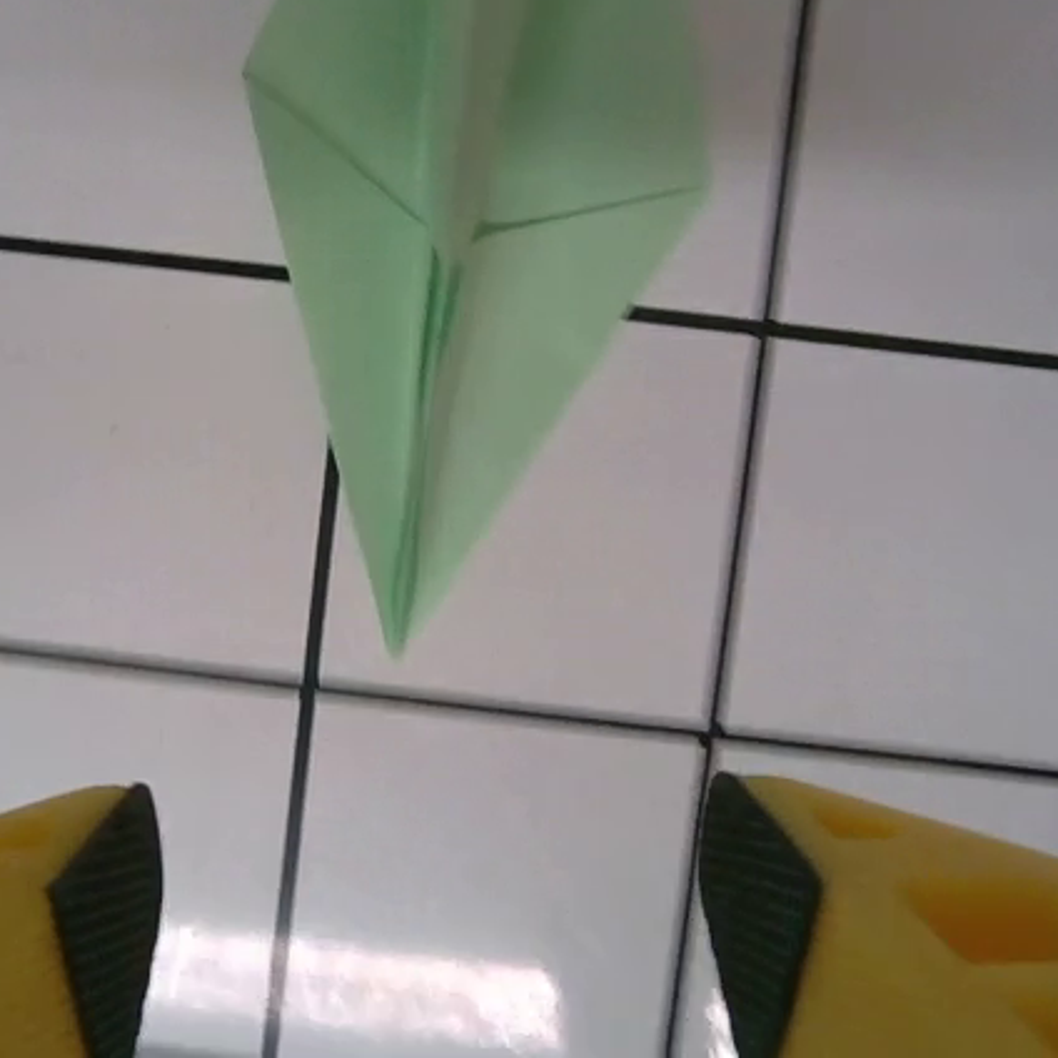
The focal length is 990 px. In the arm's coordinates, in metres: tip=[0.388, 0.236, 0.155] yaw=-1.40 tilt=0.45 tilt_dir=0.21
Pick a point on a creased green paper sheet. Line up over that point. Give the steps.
Creased green paper sheet: pixel (472, 91)
Where the gripper would land: (435, 601)
Error right in the picture ~ 0.011 m
Error up in the picture ~ 0.123 m
Picture right, in the arm's axes = (cos(yaw), sin(yaw)) = (cos(-1.40), sin(-1.40)) = (0.170, -0.985)
Picture up, in the arm's axes = (-sin(yaw), cos(yaw)) = (0.985, 0.170)
Move = error right * picture right + error up * picture up = 0.011 * (0.170, -0.985) + 0.123 * (0.985, 0.170) = (0.123, 0.010) m
Goal = tip + move = (0.388, 0.236) + (0.123, 0.010) = (0.511, 0.246) m
Length of the move = sqrt(0.123**2 + 0.010**2) = 0.123 m
Lined up before moving (within 0.02 m)? 0.123 >= 0.02, so no
